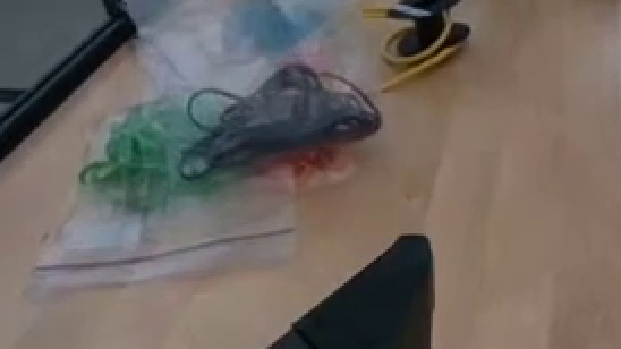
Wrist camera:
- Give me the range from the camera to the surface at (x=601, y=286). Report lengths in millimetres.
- Its depth is about 405 mm.
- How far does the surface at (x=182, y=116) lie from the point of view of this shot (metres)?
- The surface at (x=182, y=116) sits about 0.569 m away.
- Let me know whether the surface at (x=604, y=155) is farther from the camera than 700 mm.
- No
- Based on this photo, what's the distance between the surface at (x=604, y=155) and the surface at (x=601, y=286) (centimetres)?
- Roughly 12.5 cm.
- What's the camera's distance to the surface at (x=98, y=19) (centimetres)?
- Roughly 253.7 cm from the viewpoint.
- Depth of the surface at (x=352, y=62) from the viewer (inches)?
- The surface at (x=352, y=62) sits about 25.9 in away.
